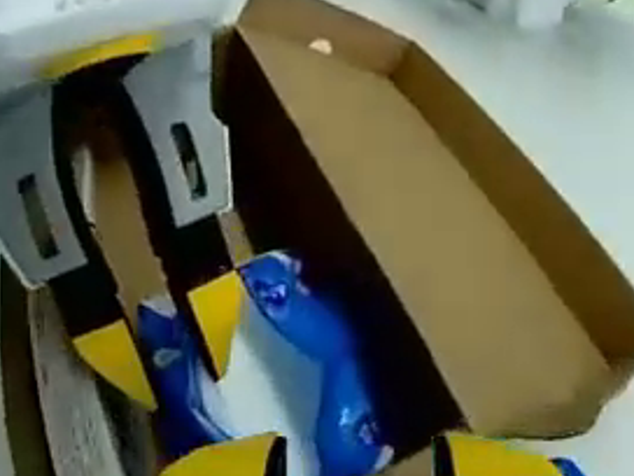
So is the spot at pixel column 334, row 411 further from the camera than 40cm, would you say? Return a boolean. false
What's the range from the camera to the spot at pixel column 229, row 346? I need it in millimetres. 187
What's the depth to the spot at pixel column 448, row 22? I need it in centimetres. 52.4
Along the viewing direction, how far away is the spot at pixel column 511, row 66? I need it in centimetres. 46.8
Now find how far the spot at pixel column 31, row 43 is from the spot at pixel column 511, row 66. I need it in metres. 0.494
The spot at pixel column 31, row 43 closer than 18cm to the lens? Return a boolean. true
